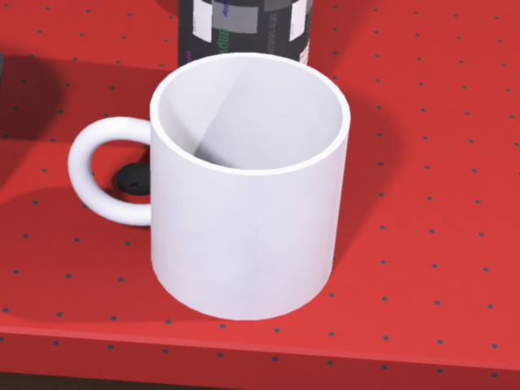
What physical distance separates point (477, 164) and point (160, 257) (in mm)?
183

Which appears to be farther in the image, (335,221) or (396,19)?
(396,19)

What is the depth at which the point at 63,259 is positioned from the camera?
1.924 ft

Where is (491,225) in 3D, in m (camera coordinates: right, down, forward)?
(0.112, 0.015, 0.619)

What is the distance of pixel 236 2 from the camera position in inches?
23.23

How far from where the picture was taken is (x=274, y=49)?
61.1cm

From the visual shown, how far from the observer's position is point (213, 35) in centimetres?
60.6

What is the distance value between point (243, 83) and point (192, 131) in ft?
0.107

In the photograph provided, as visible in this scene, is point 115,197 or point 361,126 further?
point 361,126

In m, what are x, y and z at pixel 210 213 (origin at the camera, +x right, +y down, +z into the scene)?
(-0.021, 0.008, 0.525)

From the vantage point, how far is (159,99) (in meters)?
0.544

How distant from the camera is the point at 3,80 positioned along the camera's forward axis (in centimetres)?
68.7

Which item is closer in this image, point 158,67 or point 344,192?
point 344,192

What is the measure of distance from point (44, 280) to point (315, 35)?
24.3cm

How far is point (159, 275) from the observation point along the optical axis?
0.577 meters

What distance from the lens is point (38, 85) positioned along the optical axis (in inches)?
26.96

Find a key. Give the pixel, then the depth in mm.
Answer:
[136, 177], 628 mm

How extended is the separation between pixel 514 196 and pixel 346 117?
0.448ft
